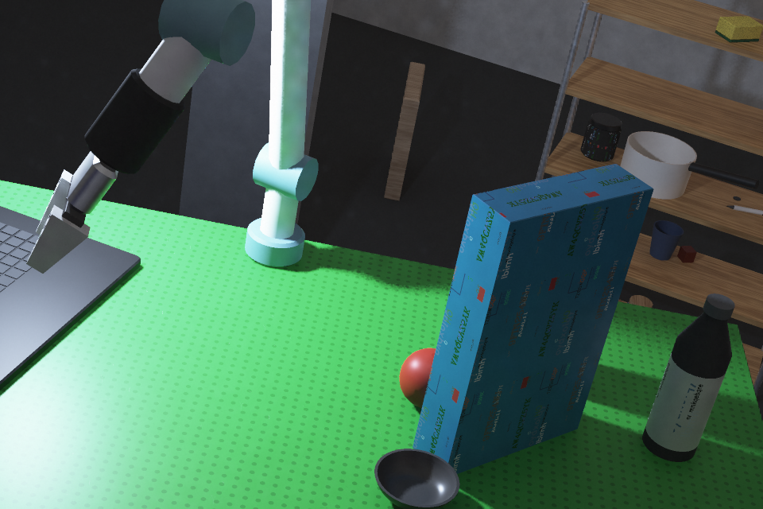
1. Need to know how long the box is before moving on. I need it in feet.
Approx. 1.1 ft.
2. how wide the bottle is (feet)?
Approx. 0.2 ft.
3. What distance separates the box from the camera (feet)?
Approx. 4.3 ft.
